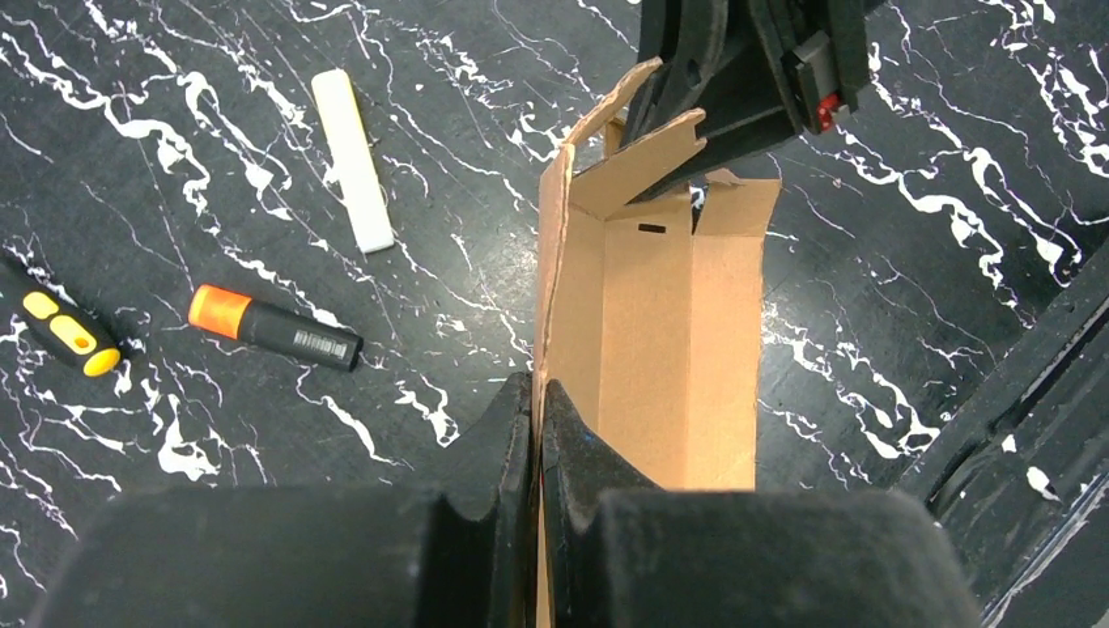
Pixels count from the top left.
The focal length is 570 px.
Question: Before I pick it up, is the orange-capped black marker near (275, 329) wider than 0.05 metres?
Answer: No.

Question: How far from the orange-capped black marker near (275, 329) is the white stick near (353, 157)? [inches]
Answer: About 4.7 inches.

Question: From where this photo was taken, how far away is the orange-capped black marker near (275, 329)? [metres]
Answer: About 0.352 metres.

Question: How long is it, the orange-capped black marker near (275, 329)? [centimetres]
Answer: About 10.8 centimetres.

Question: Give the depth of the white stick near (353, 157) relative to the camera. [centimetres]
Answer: About 36.1 centimetres.

